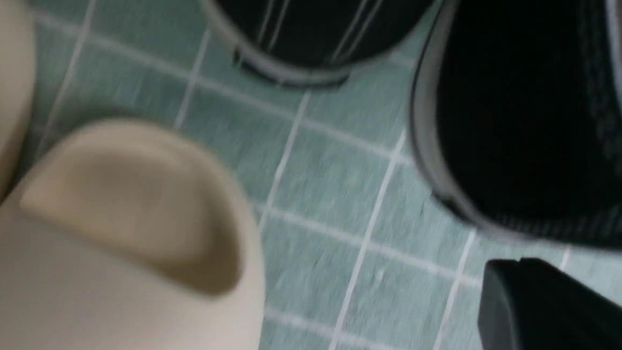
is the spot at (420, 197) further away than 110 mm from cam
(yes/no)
Yes
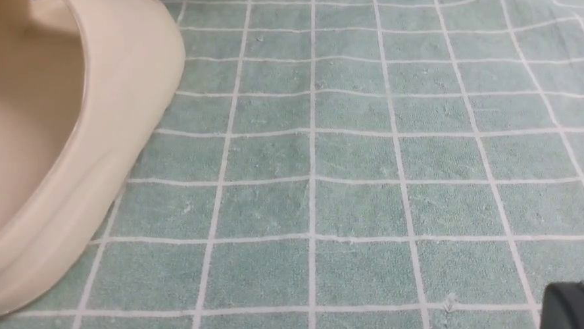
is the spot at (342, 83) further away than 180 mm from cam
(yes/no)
Yes
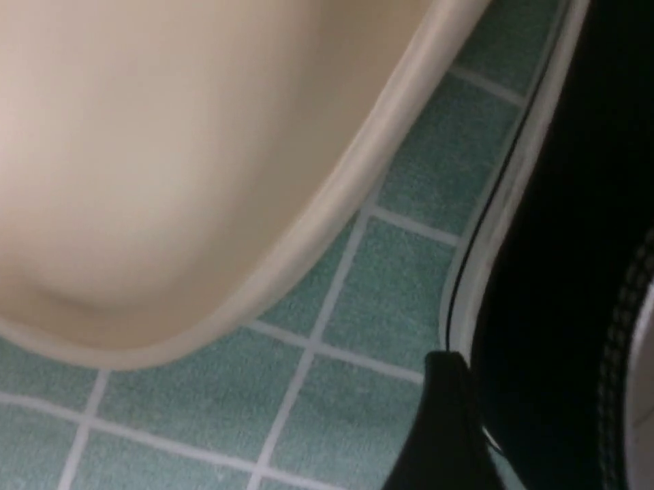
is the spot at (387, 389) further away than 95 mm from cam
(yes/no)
Yes
